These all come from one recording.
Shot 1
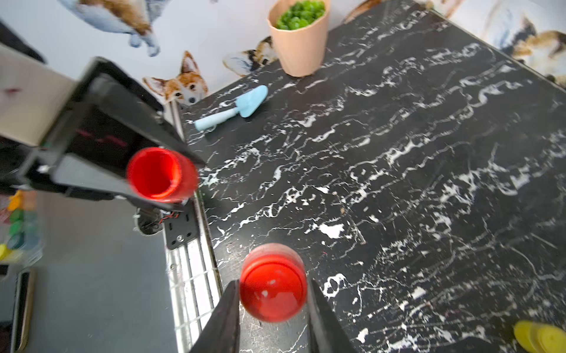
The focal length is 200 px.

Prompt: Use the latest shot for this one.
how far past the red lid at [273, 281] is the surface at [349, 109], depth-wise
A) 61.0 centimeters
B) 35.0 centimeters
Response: B

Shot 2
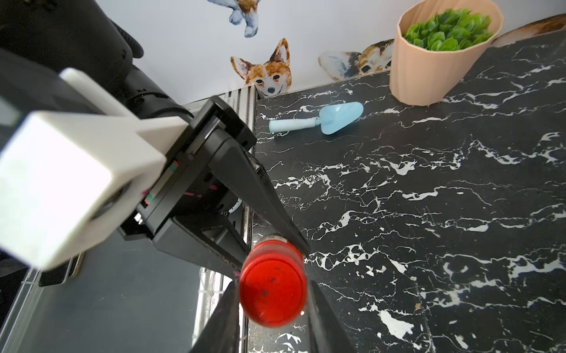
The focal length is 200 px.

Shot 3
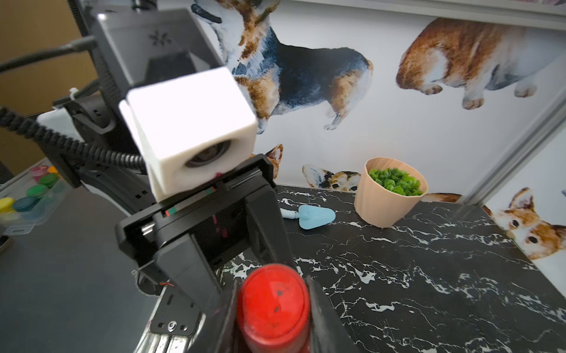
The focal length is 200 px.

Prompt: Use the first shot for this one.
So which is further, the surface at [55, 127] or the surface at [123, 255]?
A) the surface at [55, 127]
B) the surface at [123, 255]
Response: B

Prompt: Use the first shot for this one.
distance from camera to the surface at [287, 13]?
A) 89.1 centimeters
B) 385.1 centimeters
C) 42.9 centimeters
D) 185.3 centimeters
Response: C

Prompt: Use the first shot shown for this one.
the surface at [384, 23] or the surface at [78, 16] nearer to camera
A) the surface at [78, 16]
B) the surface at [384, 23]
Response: A

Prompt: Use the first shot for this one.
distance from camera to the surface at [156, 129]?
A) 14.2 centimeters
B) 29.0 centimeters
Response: A

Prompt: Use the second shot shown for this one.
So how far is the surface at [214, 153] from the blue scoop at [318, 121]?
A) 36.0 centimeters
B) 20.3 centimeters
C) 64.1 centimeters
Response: A

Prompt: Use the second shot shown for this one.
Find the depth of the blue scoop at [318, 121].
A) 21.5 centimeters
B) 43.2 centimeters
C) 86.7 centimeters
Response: B

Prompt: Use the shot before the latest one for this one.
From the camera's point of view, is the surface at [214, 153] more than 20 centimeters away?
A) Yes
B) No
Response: B

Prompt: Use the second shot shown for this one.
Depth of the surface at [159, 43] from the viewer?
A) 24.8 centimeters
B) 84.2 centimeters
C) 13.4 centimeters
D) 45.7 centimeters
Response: D

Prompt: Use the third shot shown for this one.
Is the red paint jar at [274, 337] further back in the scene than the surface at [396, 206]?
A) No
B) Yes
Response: A

